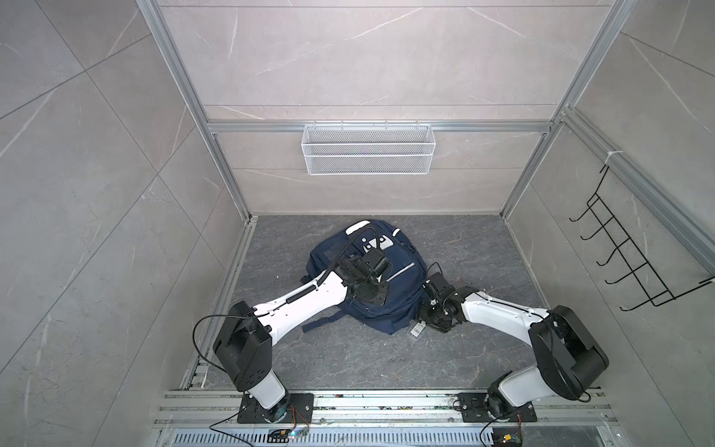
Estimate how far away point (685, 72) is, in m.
0.58
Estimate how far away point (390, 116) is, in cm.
92.3
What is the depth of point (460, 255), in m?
1.09
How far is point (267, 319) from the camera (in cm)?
45.6
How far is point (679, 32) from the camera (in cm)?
58.9
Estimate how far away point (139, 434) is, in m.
0.71
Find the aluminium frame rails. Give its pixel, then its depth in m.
(570, 120), 0.842 m
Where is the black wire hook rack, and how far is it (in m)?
(657, 293), 0.591 m
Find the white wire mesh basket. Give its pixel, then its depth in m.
(324, 154), 0.956 m
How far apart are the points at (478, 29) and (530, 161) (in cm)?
53.1
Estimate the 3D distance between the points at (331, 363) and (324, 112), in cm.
81.2
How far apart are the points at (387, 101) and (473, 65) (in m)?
0.27
